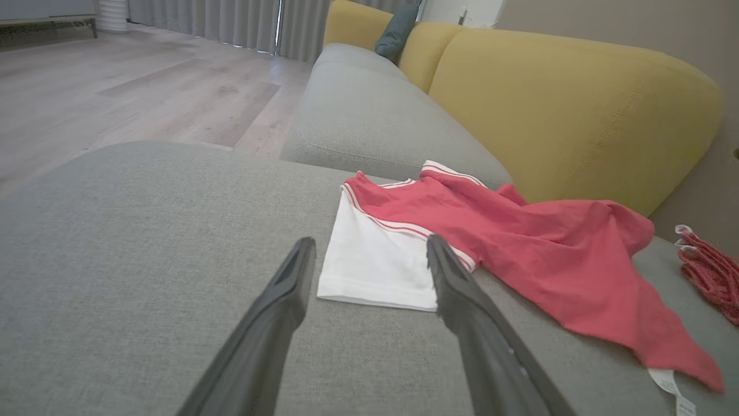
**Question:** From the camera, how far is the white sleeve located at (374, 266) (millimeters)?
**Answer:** About 241 millimetres

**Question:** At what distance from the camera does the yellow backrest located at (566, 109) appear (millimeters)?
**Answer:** About 627 millimetres

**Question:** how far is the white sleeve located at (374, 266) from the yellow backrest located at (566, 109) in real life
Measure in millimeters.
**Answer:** About 656 millimetres

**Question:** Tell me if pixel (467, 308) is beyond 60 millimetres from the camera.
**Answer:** Yep

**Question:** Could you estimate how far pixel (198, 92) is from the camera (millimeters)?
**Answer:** About 1585 millimetres

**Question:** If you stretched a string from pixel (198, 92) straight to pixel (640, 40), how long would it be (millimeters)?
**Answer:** About 1963 millimetres

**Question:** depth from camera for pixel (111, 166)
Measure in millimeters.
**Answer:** About 300 millimetres

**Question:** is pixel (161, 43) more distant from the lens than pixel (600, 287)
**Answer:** Yep

